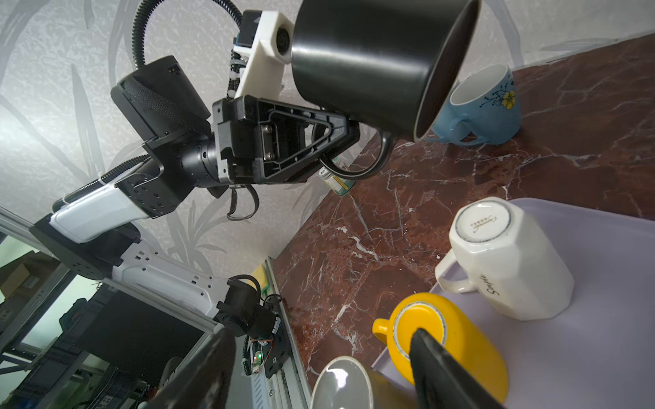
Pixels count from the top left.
In a nearest-first ordering of the yellow mug at x=428, y=311 and the black mug at x=378, y=54 by distance from the camera, would placing the black mug at x=378, y=54 first be wrong or correct?
correct

If the gripper ignored the item closer to the image's top edge, which of the base-up grey mug at x=351, y=387 or the yellow mug at x=428, y=311 would it pick?
the base-up grey mug

Cutting away the image from the top down, is the black mug at x=378, y=54 gone before the yellow mug at x=428, y=311?
yes

